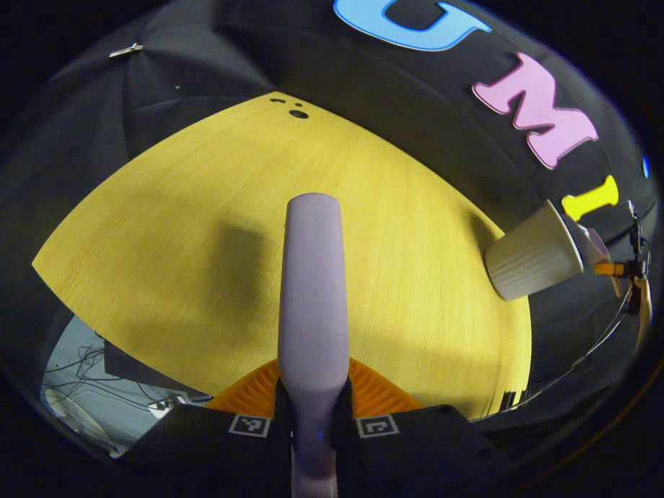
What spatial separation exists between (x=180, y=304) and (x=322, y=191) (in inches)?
10.75

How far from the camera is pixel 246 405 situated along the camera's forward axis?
74 mm

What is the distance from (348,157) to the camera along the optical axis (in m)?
0.453

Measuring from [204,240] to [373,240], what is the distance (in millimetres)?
238

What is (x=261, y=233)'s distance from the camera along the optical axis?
265 mm

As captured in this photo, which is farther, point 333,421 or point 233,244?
point 233,244

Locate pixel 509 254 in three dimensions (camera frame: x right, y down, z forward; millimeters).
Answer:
(462, 10, 467)

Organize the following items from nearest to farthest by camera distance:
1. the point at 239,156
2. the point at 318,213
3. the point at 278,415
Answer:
the point at 278,415 → the point at 318,213 → the point at 239,156

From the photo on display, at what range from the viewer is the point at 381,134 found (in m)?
0.604

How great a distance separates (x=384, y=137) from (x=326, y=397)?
2.336ft

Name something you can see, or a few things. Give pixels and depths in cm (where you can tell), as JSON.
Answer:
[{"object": "small broom", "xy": [313, 279], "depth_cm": 11.9}, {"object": "white ribbed garbage bin", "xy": [532, 254]}, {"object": "pale floor", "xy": [88, 381]}, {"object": "yellow desktop", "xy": [174, 243], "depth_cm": 20.8}]

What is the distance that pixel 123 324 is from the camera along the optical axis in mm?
139

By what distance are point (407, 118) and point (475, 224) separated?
0.398 metres

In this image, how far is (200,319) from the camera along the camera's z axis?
183 mm

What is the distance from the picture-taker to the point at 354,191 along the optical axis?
1.297 ft

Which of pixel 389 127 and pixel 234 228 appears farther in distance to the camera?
pixel 389 127

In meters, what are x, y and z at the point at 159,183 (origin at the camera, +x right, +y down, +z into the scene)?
(-0.225, -0.101, 0.231)

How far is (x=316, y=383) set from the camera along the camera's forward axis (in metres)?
0.089
